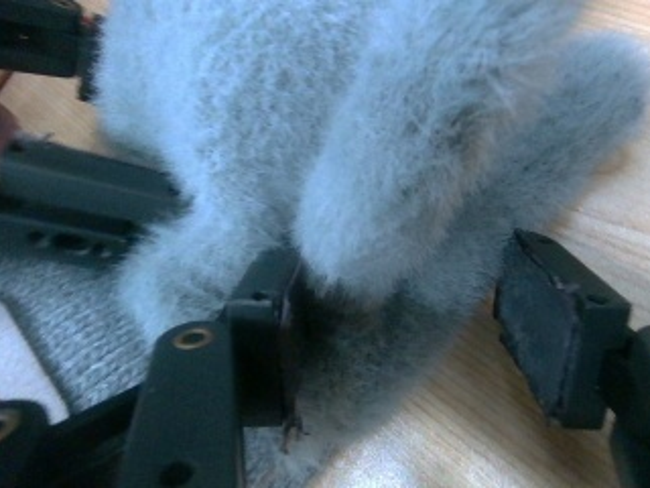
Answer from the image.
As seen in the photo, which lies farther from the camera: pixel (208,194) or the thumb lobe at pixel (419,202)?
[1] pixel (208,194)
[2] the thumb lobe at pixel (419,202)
1

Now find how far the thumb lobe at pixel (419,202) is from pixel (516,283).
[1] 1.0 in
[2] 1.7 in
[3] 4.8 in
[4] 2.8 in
1

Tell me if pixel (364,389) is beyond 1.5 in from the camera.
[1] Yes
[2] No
1

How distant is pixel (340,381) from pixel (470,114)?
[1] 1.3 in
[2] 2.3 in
2

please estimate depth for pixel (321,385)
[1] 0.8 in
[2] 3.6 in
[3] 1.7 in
2

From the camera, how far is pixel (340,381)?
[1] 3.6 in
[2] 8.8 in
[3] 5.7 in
1

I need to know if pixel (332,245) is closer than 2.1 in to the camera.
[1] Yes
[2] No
2

